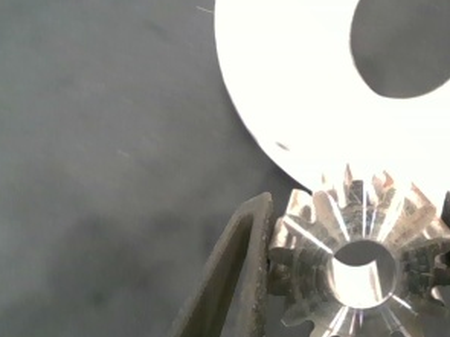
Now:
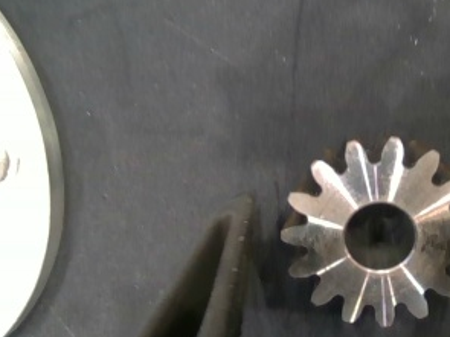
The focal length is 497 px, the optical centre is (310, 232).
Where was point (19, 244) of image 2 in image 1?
out of view
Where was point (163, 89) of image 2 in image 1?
out of view
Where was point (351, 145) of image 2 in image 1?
out of view
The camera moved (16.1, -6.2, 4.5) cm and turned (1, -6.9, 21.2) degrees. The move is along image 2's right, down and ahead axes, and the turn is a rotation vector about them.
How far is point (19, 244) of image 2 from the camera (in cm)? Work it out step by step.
In image 1: out of view, so can't triangulate
Depth ≈ 13.2 cm
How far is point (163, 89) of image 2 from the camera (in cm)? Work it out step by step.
In image 1: out of view, so can't triangulate
Depth ≈ 12.5 cm
